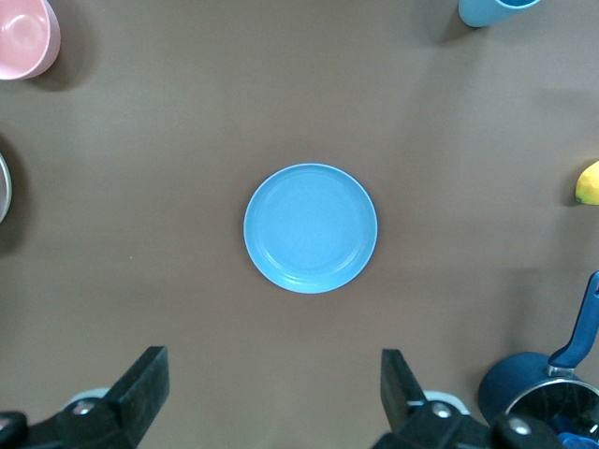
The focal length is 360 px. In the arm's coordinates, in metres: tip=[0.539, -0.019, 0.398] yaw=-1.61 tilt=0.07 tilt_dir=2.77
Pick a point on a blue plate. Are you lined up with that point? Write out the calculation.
Blue plate: at (309, 227)
Where the gripper would land: (298, 217)
Error right in the picture ~ 0.017 m
Error up in the picture ~ -0.016 m
Picture right, in the arm's axes = (cos(yaw), sin(yaw)) = (cos(-1.61), sin(-1.61)) = (-0.039, -0.999)
Picture up, in the arm's axes = (-sin(yaw), cos(yaw)) = (0.999, -0.039)
Move = error right * picture right + error up * picture up = 0.017 * (-0.039, -0.999) + (-0.016) * (0.999, -0.039) = (-0.017, -0.016) m
New position = tip + move = (0.539, -0.019) + (-0.017, -0.016) = (0.522, -0.035) m
Distance to move = sqrt((-0.017)**2 + (-0.016)**2) = 0.023 m
Lined up (within 0.02 m)? 0.023 >= 0.02, so no
